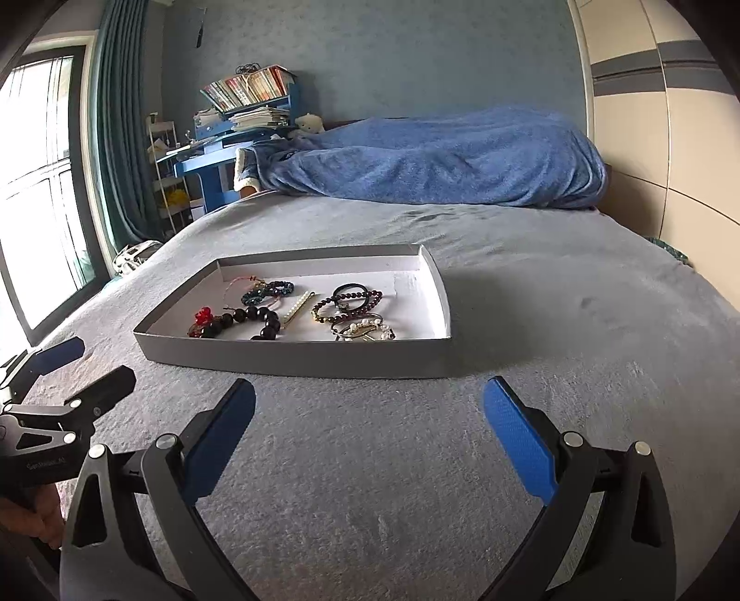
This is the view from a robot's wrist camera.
Tell me the distance from the viewpoint to point [495, 441]. (in m)
Answer:
0.147
Say the depth of the pearl hair clip seen at [297, 307]. (in m)
Answer:
0.296
How far is it from the shallow grey tray seen at [296, 358] over to the pearl hair clip seen at [297, 307] in m?
Answer:
0.106
Taking depth into account, what's the distance between point [265, 531] and point [574, 289] in m?
Answer:
0.403
Which is farther away in this picture, the shallow grey tray seen at [296, 358] or point [171, 255]?
Answer:
point [171, 255]
